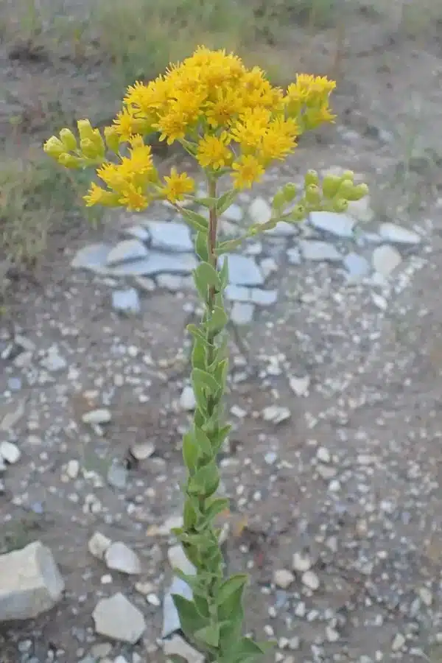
What's farther from the viewpoint: the green leaf at pixel (188, 615) or the yellow flower cluster? Answer: The green leaf is more distant.
What distance is there between the yellow flower cluster at pixel (202, 126) and the green leaf at pixel (188, 615)? Answer in millimeters. Answer: 213 mm or so.
